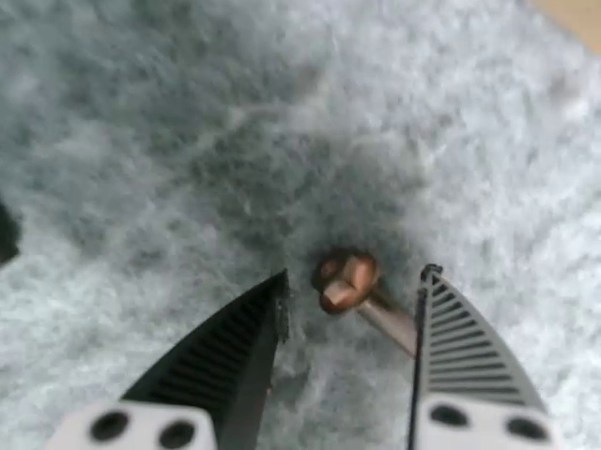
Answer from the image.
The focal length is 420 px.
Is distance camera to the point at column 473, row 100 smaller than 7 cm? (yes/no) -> no
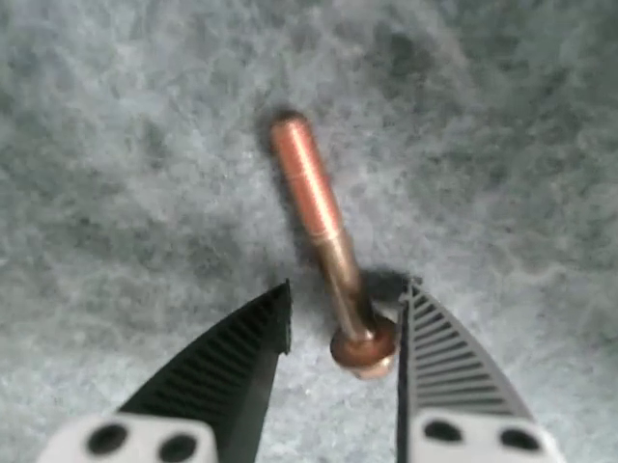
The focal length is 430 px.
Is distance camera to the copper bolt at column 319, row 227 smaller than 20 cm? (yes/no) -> yes
